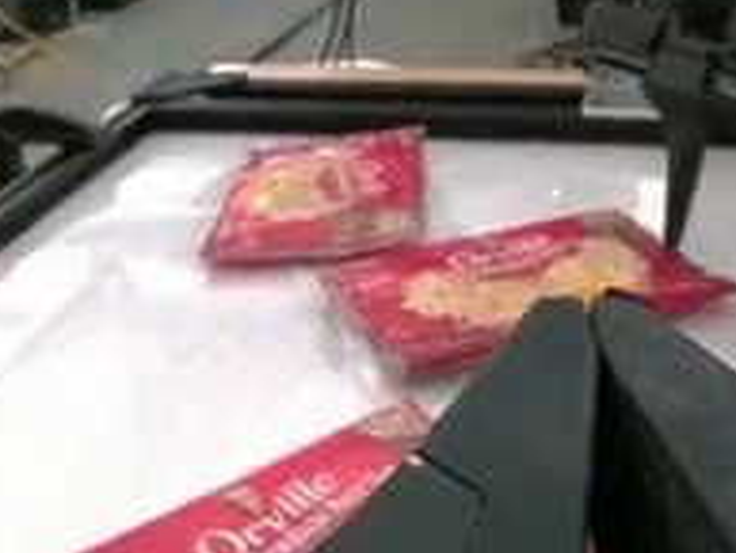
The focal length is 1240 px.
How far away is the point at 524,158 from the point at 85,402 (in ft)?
1.08

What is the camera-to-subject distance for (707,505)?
6.9cm

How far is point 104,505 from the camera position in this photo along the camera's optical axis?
42.8cm

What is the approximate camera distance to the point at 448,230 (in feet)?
2.06

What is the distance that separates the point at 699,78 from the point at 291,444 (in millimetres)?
221

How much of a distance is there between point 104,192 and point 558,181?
0.26 metres

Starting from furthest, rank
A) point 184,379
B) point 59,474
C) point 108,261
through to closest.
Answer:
1. point 108,261
2. point 184,379
3. point 59,474

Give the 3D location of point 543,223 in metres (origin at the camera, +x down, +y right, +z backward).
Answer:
(-0.026, 0.085, -0.592)

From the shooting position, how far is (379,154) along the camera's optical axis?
70.1 centimetres

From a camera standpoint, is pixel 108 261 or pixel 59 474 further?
pixel 108 261

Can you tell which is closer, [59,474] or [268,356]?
[59,474]

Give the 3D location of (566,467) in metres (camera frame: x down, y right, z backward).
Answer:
(0.011, 0.012, -0.075)

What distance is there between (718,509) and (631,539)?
19 mm

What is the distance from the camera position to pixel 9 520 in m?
0.43

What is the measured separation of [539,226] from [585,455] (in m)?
0.52

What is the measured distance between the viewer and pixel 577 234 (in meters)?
0.58

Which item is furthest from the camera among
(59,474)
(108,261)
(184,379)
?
(108,261)

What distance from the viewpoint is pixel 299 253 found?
1.946 feet

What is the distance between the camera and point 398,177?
665mm

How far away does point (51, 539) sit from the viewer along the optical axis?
0.41 metres

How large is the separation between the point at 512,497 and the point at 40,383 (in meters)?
0.46

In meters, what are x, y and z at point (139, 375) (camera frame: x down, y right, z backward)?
(0.039, -0.091, -0.512)
